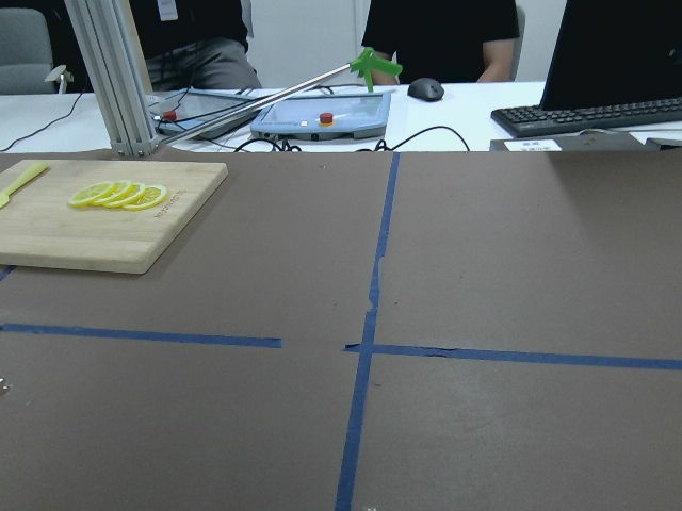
How far into the scene is the spot at <432, 300>, counting from the camera, in millimetres? A rough figure will do. Digits only.
Answer: 446
Estimate, in the real 3D scene, the distance from the spot at <243, 223> to the spot at <513, 252>. (in millimetres) A rough figure will do. Digits only.
Answer: 303
Farther one, the spot at <243, 223> or the spot at <569, 266>?
Answer: spot at <243, 223>
Compute the depth of the spot at <453, 456> in camera coordinates. (in millimetres) A rough figure will do. Digits only.
Answer: 318
